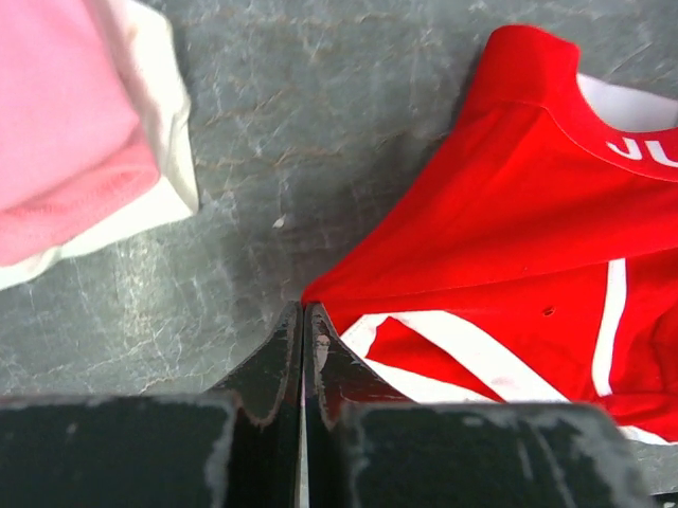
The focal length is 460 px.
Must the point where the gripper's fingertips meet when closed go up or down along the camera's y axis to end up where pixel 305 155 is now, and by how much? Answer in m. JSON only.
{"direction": "up", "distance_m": 0.063}

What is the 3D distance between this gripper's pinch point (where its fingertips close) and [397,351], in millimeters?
73

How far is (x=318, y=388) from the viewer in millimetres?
80

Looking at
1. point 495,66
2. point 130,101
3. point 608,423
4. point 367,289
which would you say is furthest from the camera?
point 495,66

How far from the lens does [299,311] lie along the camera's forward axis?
0.13 meters

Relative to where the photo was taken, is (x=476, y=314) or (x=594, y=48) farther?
(x=594, y=48)

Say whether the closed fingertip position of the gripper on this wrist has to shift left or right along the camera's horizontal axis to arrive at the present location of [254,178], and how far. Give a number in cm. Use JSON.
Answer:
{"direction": "left", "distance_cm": 2.5}

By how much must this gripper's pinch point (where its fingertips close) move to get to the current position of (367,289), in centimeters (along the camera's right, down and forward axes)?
(2.2, -0.5, 3.1)

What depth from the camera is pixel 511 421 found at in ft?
0.11

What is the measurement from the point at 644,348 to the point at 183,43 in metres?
0.27

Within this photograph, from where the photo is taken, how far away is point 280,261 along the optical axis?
20.6 cm

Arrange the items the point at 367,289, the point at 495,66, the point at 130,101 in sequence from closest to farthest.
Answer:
the point at 130,101, the point at 367,289, the point at 495,66

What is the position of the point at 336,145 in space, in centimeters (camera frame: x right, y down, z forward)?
(-0.1, -4.8, 20.5)

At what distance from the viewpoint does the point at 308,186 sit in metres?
0.20

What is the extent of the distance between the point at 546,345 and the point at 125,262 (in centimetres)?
19.7

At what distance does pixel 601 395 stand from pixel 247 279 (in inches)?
7.35

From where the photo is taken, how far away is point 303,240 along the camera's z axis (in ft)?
0.68

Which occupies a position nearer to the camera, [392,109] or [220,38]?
[220,38]

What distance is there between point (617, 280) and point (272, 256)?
0.16m

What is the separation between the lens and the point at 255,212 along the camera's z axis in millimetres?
200

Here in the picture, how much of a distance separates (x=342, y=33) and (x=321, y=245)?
93 millimetres

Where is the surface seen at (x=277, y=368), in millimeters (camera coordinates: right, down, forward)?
(-12, 22, 89)

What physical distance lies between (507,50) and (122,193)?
16.9 cm

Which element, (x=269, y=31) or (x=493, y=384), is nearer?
(x=269, y=31)

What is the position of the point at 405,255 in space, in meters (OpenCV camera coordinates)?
(0.026, 0.001, 0.186)

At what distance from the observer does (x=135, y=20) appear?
0.16 metres

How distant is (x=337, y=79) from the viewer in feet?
0.66
